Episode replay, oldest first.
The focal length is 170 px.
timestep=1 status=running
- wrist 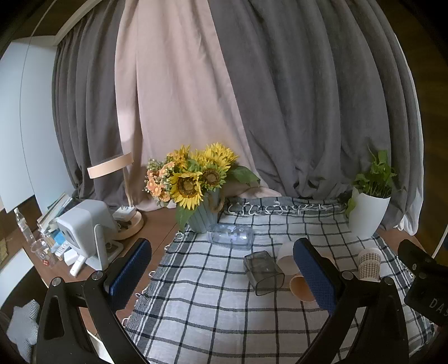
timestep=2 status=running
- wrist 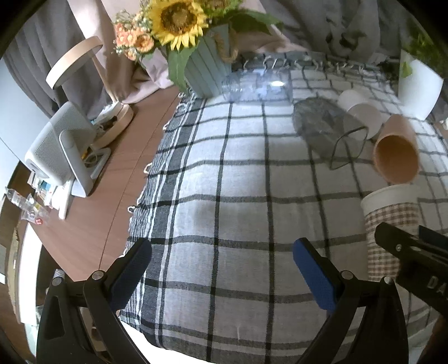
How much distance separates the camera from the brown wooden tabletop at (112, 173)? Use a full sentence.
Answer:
The image puts the brown wooden tabletop at (112, 173) at a depth of 31.2 cm.
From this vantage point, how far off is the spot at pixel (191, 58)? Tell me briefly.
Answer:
The spot at pixel (191, 58) sits 25.0 cm from the camera.
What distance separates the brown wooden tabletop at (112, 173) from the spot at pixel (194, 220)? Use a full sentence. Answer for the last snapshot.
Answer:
Measured in 3D, the distance from the brown wooden tabletop at (112, 173) to the spot at pixel (194, 220) is 24.0 cm.
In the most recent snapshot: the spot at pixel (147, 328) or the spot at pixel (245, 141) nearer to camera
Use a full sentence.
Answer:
When the spot at pixel (147, 328) and the spot at pixel (245, 141) are compared by distance to the camera, the closer is the spot at pixel (147, 328).
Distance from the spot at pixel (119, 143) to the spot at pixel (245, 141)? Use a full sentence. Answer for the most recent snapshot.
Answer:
The actual distance between the spot at pixel (245, 141) and the spot at pixel (119, 143) is close to 32.6 cm.
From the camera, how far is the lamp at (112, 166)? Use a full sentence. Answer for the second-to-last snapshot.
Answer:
From where the picture was taken, the lamp at (112, 166) is about 44.9 cm away.
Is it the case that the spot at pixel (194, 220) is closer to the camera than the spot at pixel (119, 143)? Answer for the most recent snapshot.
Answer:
yes
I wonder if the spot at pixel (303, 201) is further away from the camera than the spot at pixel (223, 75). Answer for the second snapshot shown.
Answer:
no
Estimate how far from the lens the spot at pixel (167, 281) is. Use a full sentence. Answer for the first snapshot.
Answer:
The image puts the spot at pixel (167, 281) at a depth of 37.2 cm.
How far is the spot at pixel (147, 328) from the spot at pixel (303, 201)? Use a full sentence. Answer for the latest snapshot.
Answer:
From the spot at pixel (147, 328) to the spot at pixel (303, 201) it is 23.9 cm.
